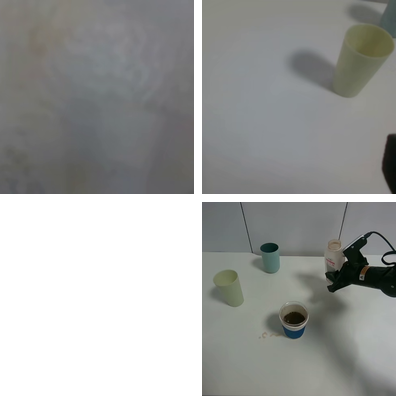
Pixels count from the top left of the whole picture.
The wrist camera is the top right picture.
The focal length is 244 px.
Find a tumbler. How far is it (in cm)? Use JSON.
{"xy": [359, 65], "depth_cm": 31.6}
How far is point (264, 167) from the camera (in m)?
0.308
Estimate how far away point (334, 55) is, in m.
0.452
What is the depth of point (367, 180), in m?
0.308
